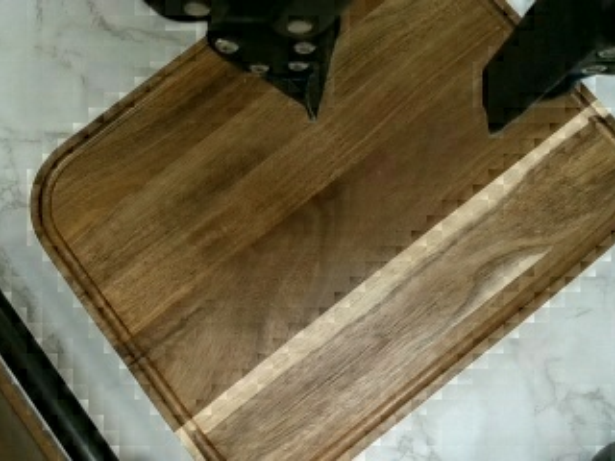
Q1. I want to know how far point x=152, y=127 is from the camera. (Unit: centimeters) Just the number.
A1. 45.2

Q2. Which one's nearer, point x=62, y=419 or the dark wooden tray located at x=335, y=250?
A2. point x=62, y=419

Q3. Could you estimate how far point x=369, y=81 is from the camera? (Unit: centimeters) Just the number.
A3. 45.8

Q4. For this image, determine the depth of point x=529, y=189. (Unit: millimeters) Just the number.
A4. 449

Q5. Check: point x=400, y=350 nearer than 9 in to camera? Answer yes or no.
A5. No

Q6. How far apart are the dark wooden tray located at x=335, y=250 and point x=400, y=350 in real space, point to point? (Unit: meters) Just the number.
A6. 0.085

